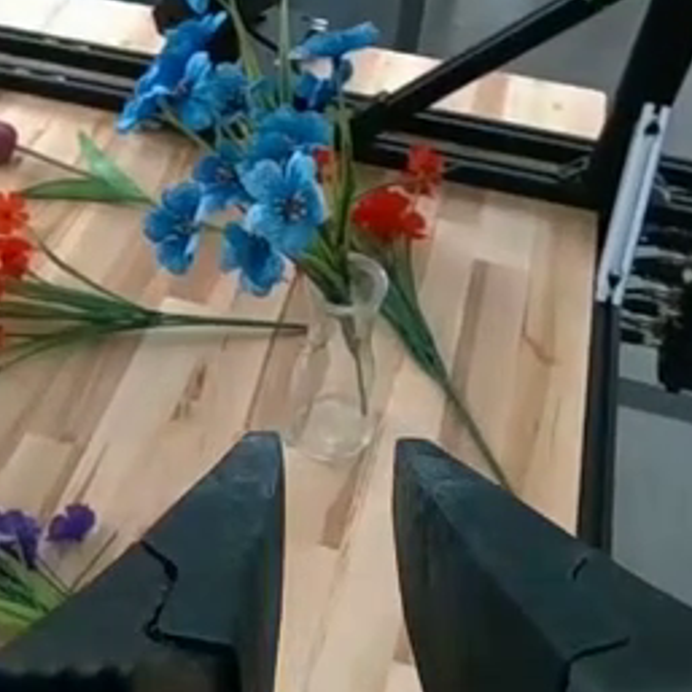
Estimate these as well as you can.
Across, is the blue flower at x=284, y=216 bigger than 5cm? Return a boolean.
false

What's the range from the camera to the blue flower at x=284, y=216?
approximately 32.0cm

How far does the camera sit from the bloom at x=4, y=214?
approximately 68.8cm

